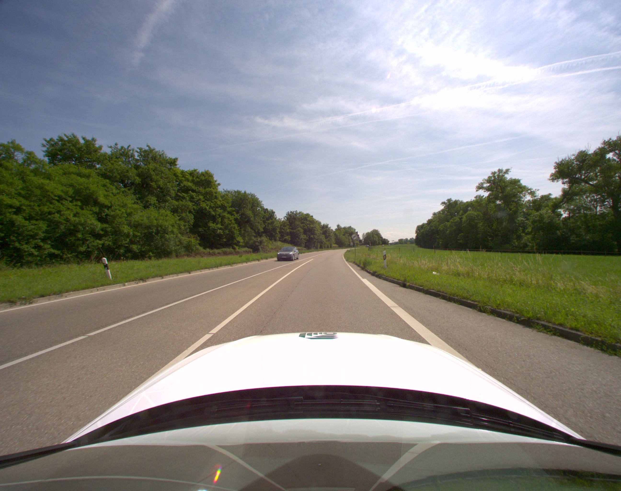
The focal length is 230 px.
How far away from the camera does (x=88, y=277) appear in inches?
342

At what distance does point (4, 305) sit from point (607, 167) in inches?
3759

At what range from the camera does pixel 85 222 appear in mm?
13996

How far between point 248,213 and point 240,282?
27.7 meters

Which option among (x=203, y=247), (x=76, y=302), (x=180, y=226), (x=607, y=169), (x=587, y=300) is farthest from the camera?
(x=607, y=169)

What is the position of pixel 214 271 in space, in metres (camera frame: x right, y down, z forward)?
(-6.29, 1.72, 14.56)

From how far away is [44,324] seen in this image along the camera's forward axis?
4.70 meters

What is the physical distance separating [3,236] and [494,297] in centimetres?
1954

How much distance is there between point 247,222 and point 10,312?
119 ft

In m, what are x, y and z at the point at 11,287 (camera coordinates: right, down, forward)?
(-9.49, 1.35, 7.27)

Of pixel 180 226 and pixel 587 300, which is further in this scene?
pixel 180 226

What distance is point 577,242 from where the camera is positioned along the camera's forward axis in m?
63.0

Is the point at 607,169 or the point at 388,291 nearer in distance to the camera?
the point at 388,291

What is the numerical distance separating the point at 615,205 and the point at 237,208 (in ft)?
302

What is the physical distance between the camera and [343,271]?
1389cm

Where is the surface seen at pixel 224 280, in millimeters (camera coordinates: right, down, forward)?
(-4236, 1662, 10845)

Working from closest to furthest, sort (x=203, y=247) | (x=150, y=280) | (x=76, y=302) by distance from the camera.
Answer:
(x=76, y=302), (x=150, y=280), (x=203, y=247)

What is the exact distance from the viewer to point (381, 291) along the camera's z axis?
25.4 ft

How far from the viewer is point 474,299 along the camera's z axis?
224 inches

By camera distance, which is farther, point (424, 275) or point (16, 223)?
point (16, 223)

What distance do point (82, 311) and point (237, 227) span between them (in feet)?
93.9

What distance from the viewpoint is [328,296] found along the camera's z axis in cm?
718

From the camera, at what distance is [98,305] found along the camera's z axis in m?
6.30
